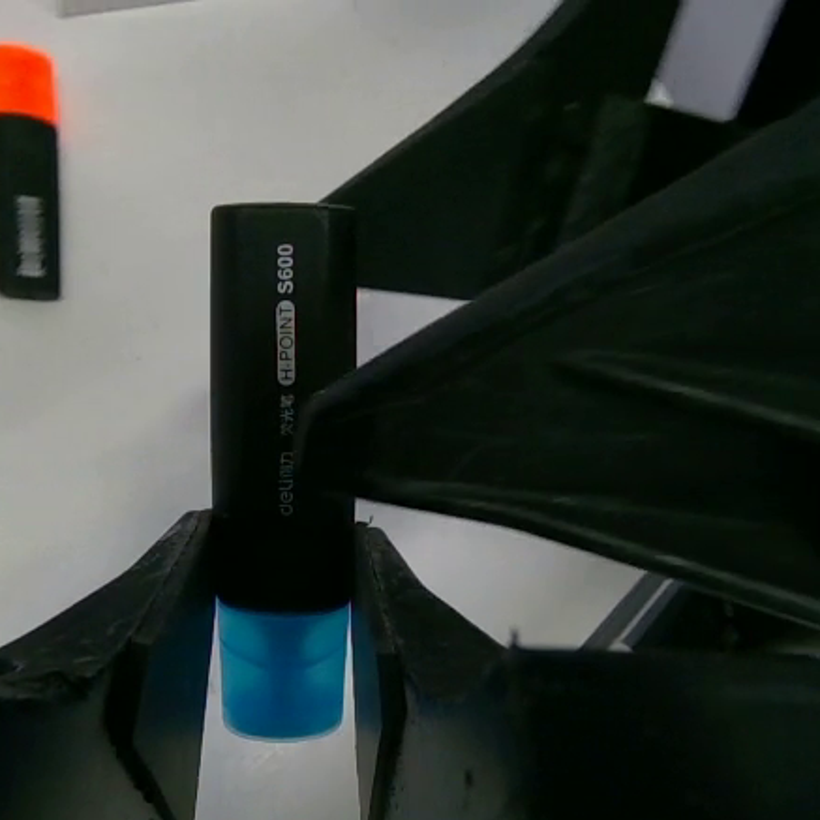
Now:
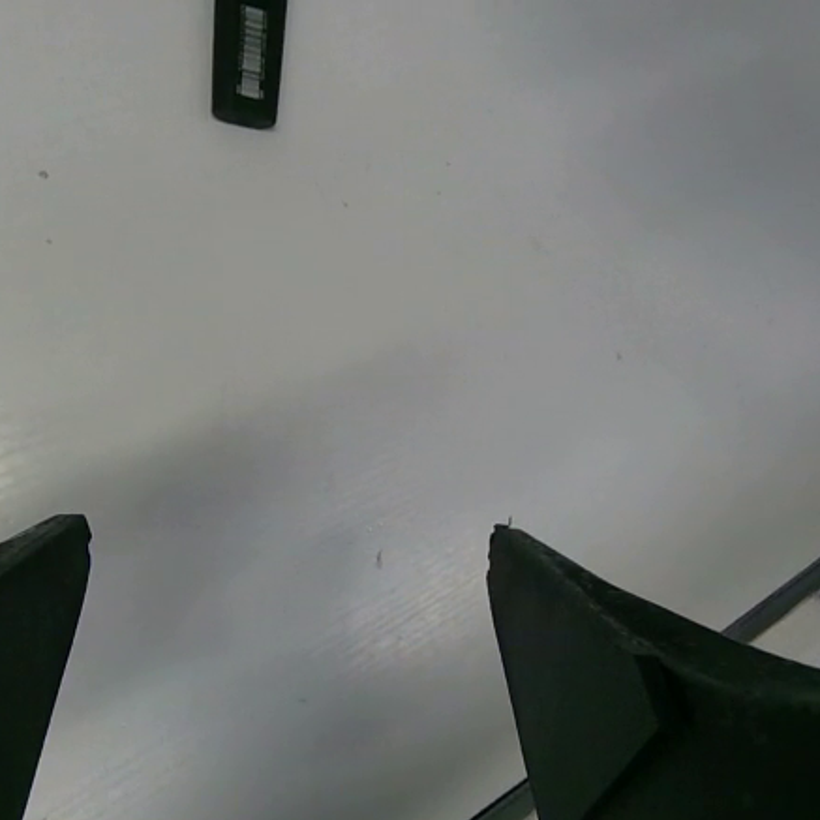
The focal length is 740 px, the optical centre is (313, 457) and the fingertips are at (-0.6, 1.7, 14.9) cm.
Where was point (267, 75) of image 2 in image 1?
[48, 253]
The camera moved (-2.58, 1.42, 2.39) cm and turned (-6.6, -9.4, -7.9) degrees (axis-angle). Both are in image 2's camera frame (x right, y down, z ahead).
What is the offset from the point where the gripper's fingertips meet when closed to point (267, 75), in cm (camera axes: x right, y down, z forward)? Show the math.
Match in image 1: (48, 253)
Lens distortion: small
Corrected for the turn = (48, 253) rotated by (6.6, 9.4, 7.9) degrees = (206, 142)
Disparity in y = 142 - 75 = 67 px
Pixels from centre = 142 - 457 = -315 px
Depth = (focal length * move down - pixels from centre * move ahead) / disparity = (740 * 1.42 - (-315) * 2.39) / 67 = (1050.8 - (-752.85)) / 67 = 1803.65 / 67 = 26.9 cm
Right of the camera = (x - centre x) * depth / focal length = (267 - 313) * 26.9 / 740 = -1.7 cm
Down from the camera = (y - centre y) * depth / focal length = (75 - 457) * 26.9 / 740 = -13.9 cm
From the fingertips = (right, down, depth) - fingertips = (-1.7, -13.9, 26.9) - (-0.6, 1.7, 14.9) = (-1.1, -15.6, 12.0) cm
Between the fingers? no
